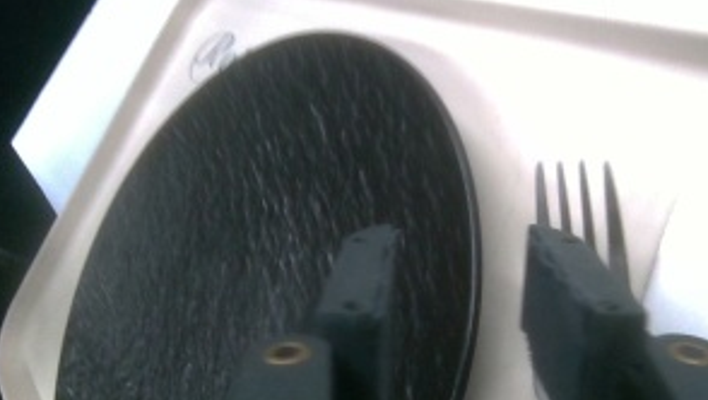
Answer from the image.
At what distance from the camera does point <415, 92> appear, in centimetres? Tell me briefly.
The range from the camera to point <415, 92> is 17.5 centimetres.

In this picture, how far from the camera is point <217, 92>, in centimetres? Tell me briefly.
In this image, the depth of point <217, 92> is roughly 23.8 centimetres.

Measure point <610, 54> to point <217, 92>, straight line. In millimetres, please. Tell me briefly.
A string stretched from point <610, 54> to point <217, 92> would measure 161 millimetres.

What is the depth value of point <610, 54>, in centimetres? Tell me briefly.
Measured from the camera, point <610, 54> is 14.6 centimetres away.

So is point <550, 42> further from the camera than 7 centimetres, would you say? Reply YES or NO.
YES

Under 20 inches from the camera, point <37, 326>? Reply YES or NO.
YES

